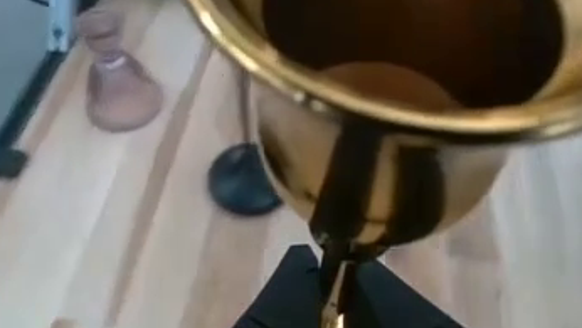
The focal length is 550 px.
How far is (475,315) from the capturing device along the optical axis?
36.8 centimetres

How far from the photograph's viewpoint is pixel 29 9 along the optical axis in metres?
0.591

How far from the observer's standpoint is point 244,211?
0.414 metres

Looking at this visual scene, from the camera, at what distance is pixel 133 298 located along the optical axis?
374 mm

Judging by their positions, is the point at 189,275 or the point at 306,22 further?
the point at 189,275

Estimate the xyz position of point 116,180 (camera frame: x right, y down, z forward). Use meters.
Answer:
(-0.141, 0.014, 0.437)

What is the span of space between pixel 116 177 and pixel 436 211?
0.399 metres

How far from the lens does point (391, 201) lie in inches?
2.81

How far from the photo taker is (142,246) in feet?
1.310

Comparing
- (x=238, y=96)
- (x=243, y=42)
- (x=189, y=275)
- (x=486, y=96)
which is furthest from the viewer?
(x=238, y=96)

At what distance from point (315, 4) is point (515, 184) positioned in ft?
1.259

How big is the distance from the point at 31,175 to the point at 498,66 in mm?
428

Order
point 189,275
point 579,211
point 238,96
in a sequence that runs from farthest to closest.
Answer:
point 238,96, point 579,211, point 189,275

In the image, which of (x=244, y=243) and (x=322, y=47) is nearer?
(x=322, y=47)

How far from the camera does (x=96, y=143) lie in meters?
0.461

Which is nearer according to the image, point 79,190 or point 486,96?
point 486,96

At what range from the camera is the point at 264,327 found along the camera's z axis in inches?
2.78

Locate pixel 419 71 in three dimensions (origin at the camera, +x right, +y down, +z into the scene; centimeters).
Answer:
(2.3, -1.6, 9.9)

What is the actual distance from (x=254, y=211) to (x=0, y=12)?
390 millimetres

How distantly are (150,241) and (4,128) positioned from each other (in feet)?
0.599

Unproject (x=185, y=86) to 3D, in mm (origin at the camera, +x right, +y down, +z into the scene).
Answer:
(-97, -71, 503)

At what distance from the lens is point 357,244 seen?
84 mm

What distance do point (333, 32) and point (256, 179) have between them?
32.5cm
